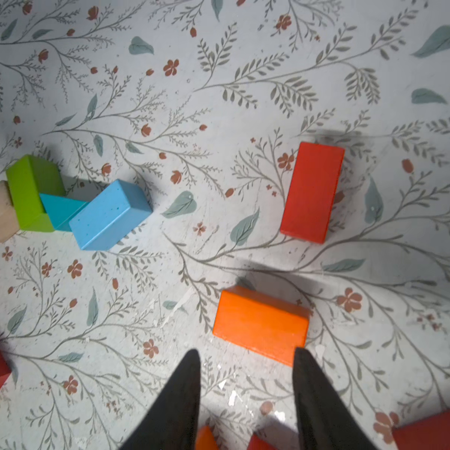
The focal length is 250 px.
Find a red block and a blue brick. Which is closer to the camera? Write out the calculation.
Red block: pixel (312, 189), depth ≈ 16.5 cm
Blue brick: pixel (115, 213), depth ≈ 20.2 cm
Compare the depths: 16.5 < 20.2
Closer: red block
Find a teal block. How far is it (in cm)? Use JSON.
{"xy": [62, 208], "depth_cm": 21.6}
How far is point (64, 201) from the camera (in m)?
0.216
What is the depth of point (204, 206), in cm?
21.5
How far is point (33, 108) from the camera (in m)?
0.283
